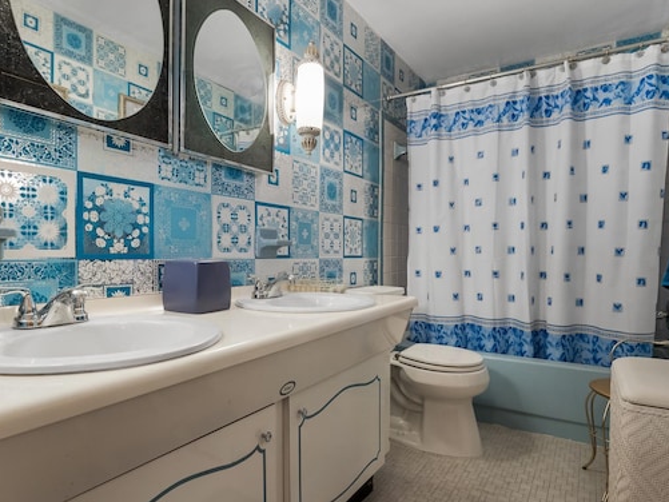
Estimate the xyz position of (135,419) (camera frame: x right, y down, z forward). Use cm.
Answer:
(-30, 25, 60)

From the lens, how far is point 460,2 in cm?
222

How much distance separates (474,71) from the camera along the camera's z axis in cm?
299

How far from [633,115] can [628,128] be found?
0.06 meters

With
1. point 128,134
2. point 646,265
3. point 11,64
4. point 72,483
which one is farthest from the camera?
point 646,265

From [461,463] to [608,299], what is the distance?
1.11m

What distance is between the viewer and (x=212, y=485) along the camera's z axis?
0.79m

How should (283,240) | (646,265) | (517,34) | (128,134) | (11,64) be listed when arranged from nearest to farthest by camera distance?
(11,64) < (128,134) < (283,240) < (646,265) < (517,34)

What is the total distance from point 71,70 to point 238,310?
0.76m

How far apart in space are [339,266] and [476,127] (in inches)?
45.3

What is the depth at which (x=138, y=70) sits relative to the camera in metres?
1.15

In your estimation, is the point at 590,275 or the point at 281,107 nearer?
the point at 281,107

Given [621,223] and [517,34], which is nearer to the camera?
[621,223]

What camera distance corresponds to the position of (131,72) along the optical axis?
3.72ft

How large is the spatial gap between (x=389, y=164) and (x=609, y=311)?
148cm

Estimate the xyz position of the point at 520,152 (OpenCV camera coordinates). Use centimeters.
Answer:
(101, -54, 228)

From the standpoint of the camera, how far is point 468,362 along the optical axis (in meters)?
1.91

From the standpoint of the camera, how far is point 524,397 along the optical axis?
217cm

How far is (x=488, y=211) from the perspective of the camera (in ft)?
7.73

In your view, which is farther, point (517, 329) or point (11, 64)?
point (517, 329)

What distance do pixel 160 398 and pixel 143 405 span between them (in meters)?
0.03

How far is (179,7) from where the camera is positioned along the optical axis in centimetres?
127

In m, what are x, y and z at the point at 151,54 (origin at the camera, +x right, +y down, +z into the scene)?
(-0.54, -0.58, 1.19)
